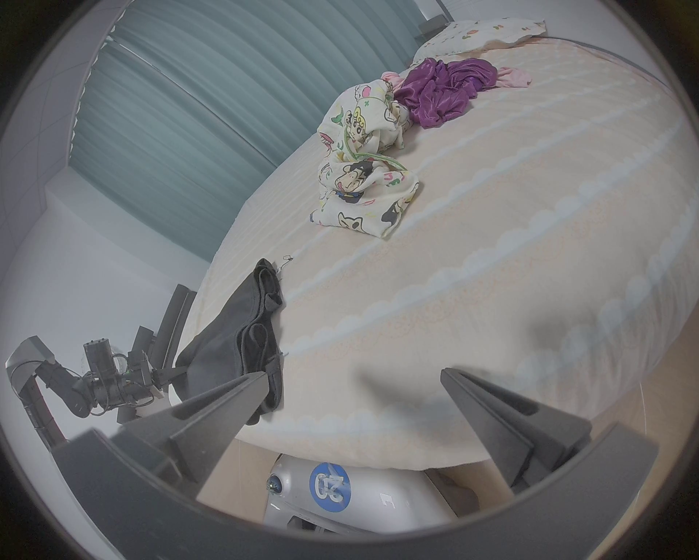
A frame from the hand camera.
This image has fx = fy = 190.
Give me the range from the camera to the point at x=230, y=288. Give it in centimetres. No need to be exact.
44 cm
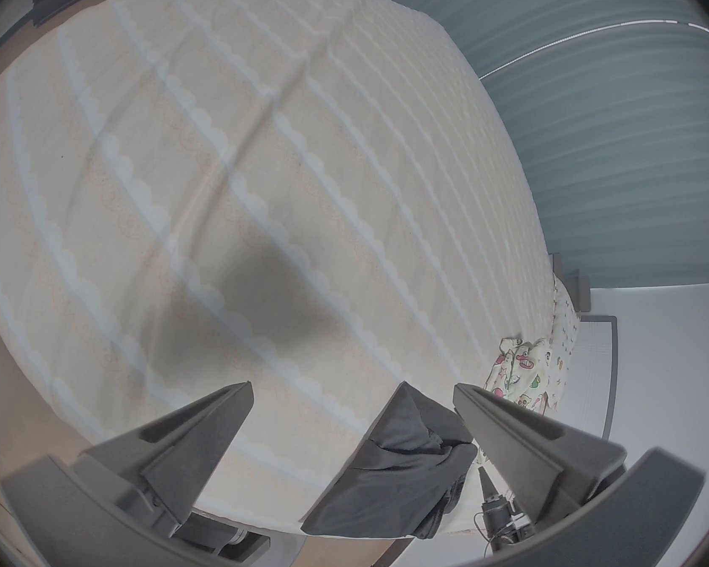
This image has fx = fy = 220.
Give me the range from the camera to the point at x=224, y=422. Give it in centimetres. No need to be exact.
7 cm
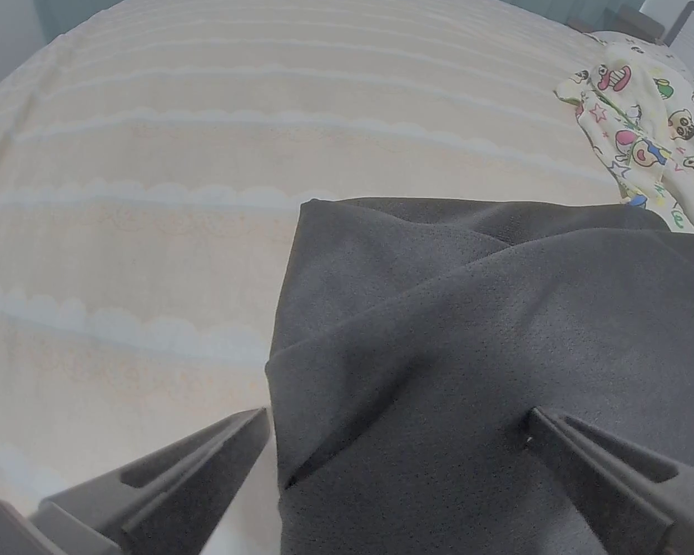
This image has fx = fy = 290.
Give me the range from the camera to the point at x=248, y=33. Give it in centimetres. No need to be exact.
26 cm
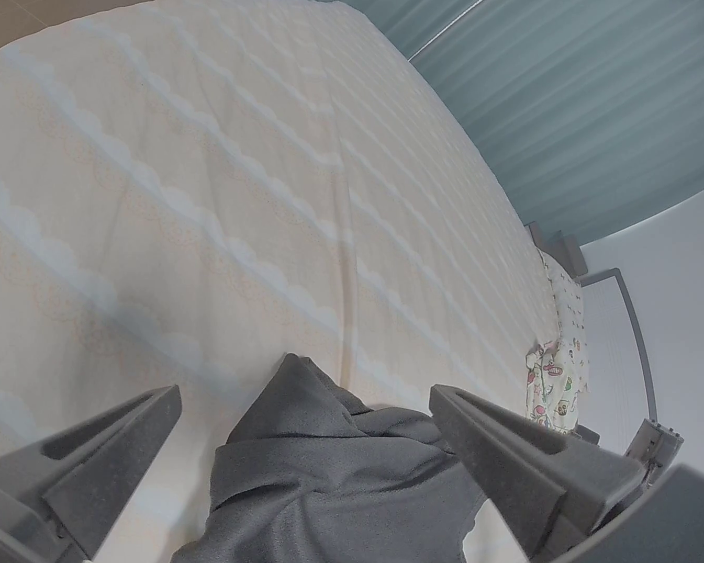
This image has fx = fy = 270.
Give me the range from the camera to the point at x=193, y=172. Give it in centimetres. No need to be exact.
16 cm
